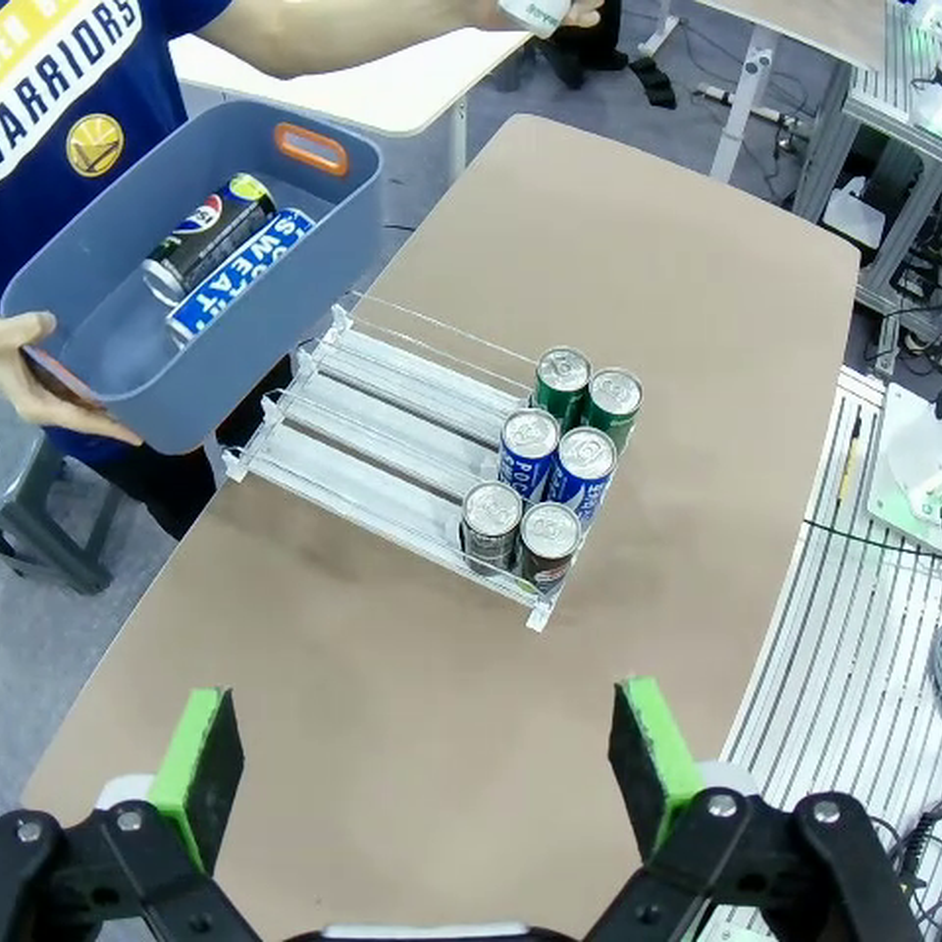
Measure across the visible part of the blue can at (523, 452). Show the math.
Physical span ≈ 4.6 cm
Opposite edges: (500, 446), (551, 460)
Span in pixels = √((551 - 500)² + (460 - 446)²) = 53 px
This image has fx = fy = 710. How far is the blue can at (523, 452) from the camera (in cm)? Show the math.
Distance = focal length · physical span / span in pixels = 710 · 4.6 / 53 = 61.6 cm
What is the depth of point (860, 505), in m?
0.87
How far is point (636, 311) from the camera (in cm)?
84.8
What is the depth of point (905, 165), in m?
1.76
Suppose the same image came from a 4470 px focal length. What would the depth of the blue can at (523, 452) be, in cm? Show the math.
Distance = focal length · physical span / span in pixels = 4470 · 4.6 / 53 = 388.0 cm
